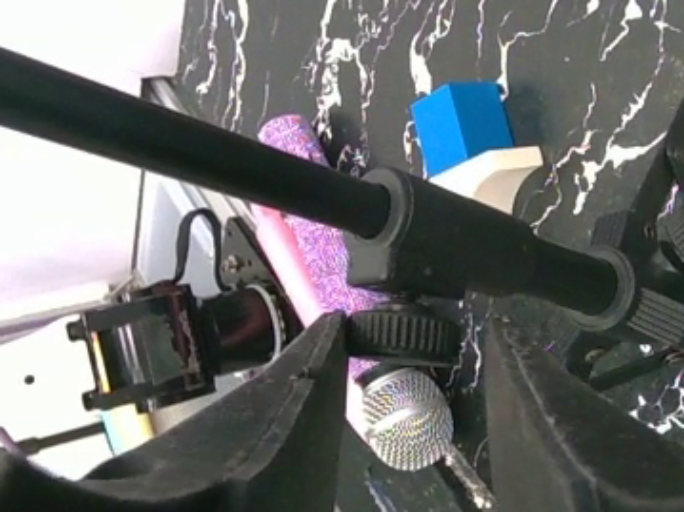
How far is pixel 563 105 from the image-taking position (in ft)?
1.077

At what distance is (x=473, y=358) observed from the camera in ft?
1.353

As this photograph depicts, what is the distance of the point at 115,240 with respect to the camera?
88.1 cm

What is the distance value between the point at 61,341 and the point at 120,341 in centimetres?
3.6

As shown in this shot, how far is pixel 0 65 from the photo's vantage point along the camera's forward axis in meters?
0.099

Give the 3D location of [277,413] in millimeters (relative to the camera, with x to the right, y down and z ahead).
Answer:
(-8, 19, 94)

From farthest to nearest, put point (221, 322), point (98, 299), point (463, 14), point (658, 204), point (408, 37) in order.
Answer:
point (98, 299) → point (221, 322) → point (408, 37) → point (463, 14) → point (658, 204)

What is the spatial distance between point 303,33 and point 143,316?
0.219m

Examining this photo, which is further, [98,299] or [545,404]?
[98,299]

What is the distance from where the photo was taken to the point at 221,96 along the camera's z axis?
2.074 feet

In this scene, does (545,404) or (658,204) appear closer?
(545,404)

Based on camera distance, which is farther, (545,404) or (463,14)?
(463,14)

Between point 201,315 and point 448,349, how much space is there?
0.439 m

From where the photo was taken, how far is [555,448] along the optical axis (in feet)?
0.261

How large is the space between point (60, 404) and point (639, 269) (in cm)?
40.8

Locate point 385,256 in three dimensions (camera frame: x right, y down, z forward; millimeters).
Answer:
(9, 0, 151)

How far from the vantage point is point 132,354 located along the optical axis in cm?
51.2

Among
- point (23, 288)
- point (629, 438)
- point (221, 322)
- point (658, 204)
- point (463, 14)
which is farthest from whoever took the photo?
point (23, 288)

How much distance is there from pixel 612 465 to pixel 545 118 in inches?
11.24

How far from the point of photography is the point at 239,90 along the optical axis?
60.2 centimetres

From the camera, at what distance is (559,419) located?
89 mm

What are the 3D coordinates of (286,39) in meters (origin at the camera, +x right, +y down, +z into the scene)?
(-0.038, -0.153, 0.528)

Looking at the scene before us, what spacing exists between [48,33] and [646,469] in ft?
2.338
